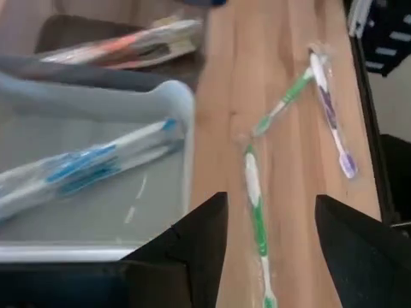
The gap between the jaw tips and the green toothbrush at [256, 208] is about 19.0 centimeters.
